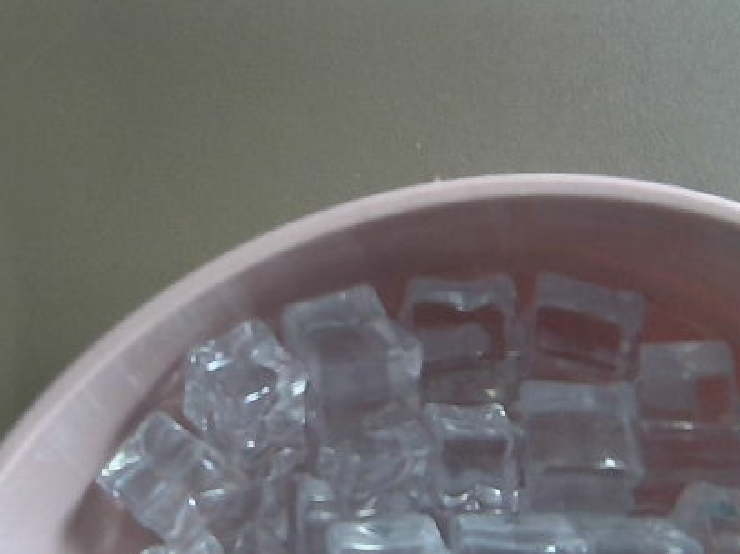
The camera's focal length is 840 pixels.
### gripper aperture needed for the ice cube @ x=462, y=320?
0.8 in

